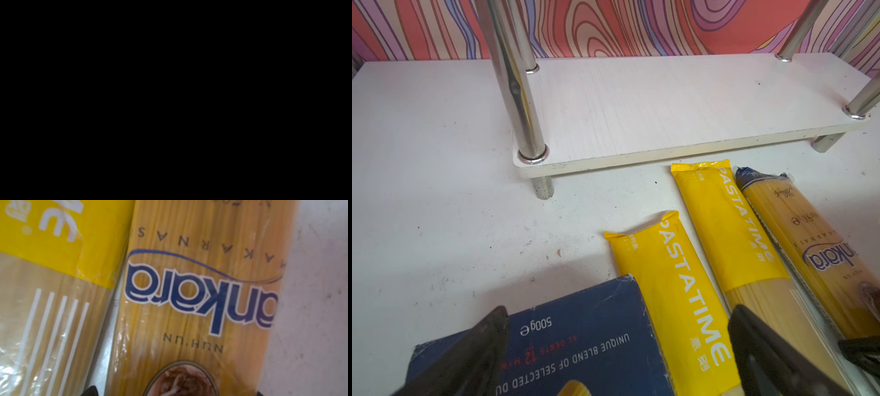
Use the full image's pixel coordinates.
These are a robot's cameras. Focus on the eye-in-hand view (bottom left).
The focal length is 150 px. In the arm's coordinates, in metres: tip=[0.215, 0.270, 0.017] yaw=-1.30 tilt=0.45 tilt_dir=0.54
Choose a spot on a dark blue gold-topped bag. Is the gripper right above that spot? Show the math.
Dark blue gold-topped bag: pixel (194, 289)
Where the gripper would land: (166, 393)
Offset right in the image ≈ 0.015 m
Offset up in the image ≈ 0.059 m
Image right, in the arm's axes = (cos(yaw), sin(yaw)) = (cos(-1.30), sin(-1.30)) = (0.267, -0.964)
Image up, in the arm's axes = (-sin(yaw), cos(yaw)) = (0.964, 0.267)
Move = offset right × image right + offset up × image up = 0.015 × (0.267, -0.964) + 0.059 × (0.964, 0.267) = (0.061, 0.001) m
Goal = tip + move = (0.215, 0.270) + (0.061, 0.001) = (0.276, 0.271) m
Distance to move = √(0.061² + 0.001²) = 0.061 m
Lined up (within 0.02 m)? 0.061 ≥ 0.02, so no
